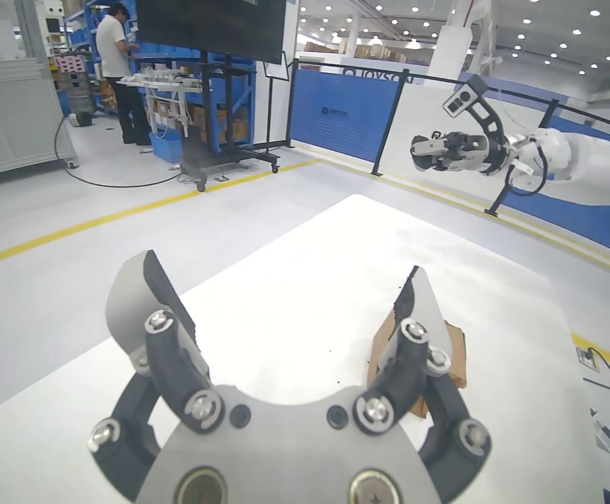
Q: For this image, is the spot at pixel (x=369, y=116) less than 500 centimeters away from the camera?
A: yes
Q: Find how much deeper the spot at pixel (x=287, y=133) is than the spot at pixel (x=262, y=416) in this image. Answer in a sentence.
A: The spot at pixel (x=287, y=133) is farther from the camera than the spot at pixel (x=262, y=416) by 361.2 centimeters.
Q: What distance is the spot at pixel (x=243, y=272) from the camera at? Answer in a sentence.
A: The z-distance from the camera to the spot at pixel (x=243, y=272) is 40.2 centimeters.
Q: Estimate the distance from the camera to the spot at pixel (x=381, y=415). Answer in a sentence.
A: Along the camera's viewing axis, the spot at pixel (x=381, y=415) is 5.7 centimeters out.
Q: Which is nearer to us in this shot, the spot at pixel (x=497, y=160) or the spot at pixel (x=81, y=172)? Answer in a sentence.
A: Looking at the spot at pixel (x=497, y=160) and the spot at pixel (x=81, y=172), the camera sits closer to the spot at pixel (x=497, y=160).
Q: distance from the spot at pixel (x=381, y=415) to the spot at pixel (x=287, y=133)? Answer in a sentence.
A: The Euclidean distance from the spot at pixel (x=381, y=415) to the spot at pixel (x=287, y=133) measures 414.4 centimeters.
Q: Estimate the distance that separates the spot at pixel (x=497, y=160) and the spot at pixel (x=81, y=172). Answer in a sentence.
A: As the crow flies, the spot at pixel (x=497, y=160) to the spot at pixel (x=81, y=172) is 298.2 centimeters.
